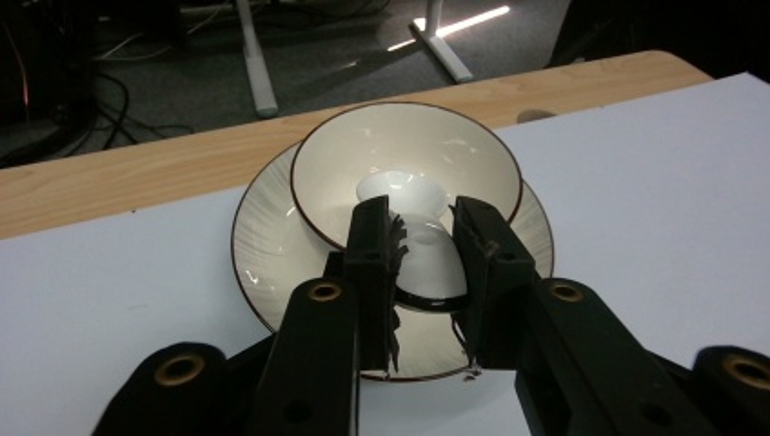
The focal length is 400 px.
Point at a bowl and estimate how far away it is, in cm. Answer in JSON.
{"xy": [414, 140], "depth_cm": 23.6}
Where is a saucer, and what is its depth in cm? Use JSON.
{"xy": [278, 249], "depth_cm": 23.1}
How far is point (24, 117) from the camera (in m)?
1.129
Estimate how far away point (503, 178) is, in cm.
20.5
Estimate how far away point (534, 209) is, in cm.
23.8
